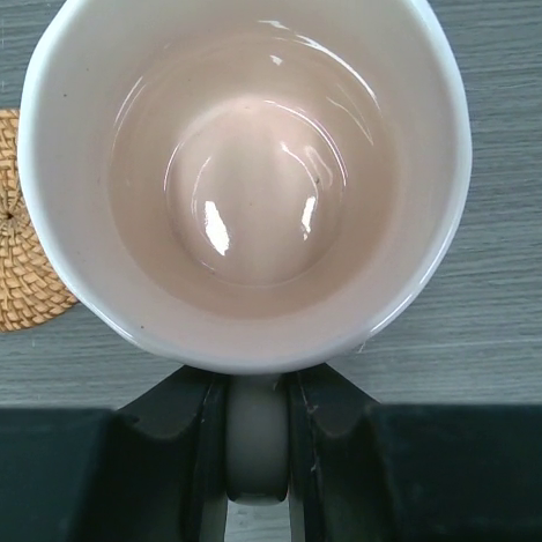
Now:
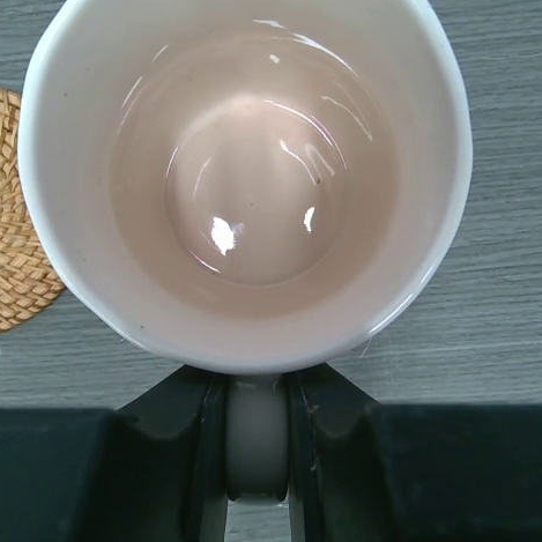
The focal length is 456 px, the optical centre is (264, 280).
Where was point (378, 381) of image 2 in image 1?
[374, 375]
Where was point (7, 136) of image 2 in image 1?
hidden
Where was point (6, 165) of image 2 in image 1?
hidden
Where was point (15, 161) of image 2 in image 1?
hidden
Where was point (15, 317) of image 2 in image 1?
[48, 312]
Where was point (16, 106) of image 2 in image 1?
hidden
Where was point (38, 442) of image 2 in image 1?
on the gripper
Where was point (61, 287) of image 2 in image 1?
hidden
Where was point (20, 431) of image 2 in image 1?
on the gripper
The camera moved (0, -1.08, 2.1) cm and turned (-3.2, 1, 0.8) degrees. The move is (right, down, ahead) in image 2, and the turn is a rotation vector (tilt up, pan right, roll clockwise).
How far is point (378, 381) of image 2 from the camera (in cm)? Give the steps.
In image 1: (374, 375)
Lens distortion: small
With the camera's turn undone = (374, 375) rotated by (3.2, -1, -0.8) degrees = (366, 347)
Parallax in y = 347 - 381 = -34 px
Pixels from centre = 347 - 280 = 67 px
Depth = (focal length * move down - pixels from centre * move ahead) / parallax = (456 * (-1.08) - 67 * 2.1) / (-34) = (-492.48 - 140.7) / (-34) = -633.18 / (-34) = 18.6 cm
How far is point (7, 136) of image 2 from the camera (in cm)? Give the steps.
In image 1: hidden, so can't triangulate
Depth by eye ~ 18.7 cm
